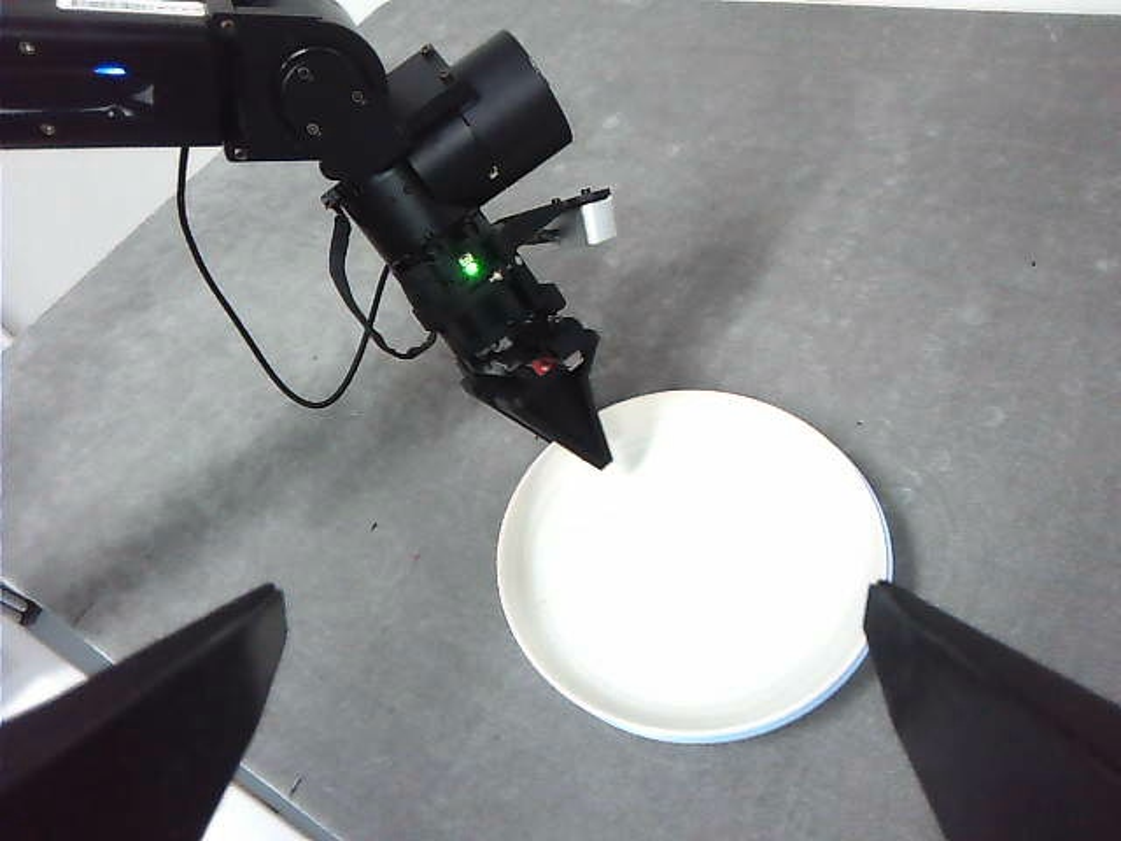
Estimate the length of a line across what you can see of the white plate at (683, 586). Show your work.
True size ≈ 19.8 cm
Edge pixels: (638, 732), (744, 398)
Apparent size = sqrt((744 - 638)^2 + (732 - 398)^2) = 350 px
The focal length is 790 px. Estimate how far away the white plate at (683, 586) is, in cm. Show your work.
Distance from the camera = focal length * true size / apparent size = 790 * 19.8 / 350 = 44.7 cm
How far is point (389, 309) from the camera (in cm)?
63.5
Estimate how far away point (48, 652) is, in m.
0.53
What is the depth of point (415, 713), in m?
0.44
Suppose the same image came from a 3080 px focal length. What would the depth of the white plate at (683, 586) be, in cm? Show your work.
Distance from the camera = focal length * true size / apparent size = 3080 * 19.8 / 350 = 174.2 cm
